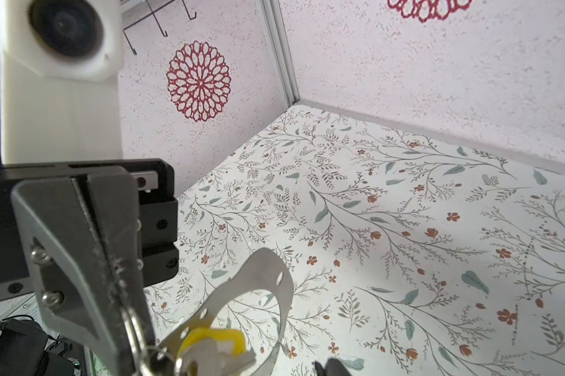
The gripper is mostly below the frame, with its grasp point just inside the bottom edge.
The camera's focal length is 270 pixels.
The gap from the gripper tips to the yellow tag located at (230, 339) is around 1.3 cm.
